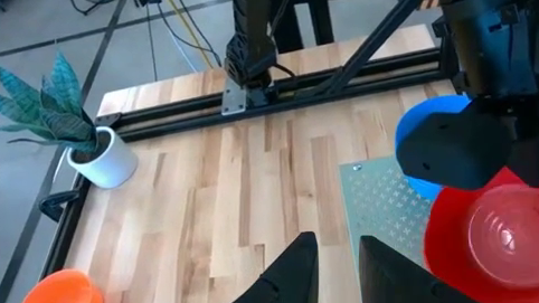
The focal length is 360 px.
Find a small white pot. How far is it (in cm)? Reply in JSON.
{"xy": [110, 168], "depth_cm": 66.0}
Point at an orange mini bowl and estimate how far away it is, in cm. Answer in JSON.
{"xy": [63, 301], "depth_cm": 57.0}
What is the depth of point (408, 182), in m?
0.408
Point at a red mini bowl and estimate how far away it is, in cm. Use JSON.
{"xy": [522, 299], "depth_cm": 28.2}
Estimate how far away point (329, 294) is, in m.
0.502
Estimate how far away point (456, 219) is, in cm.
33.6
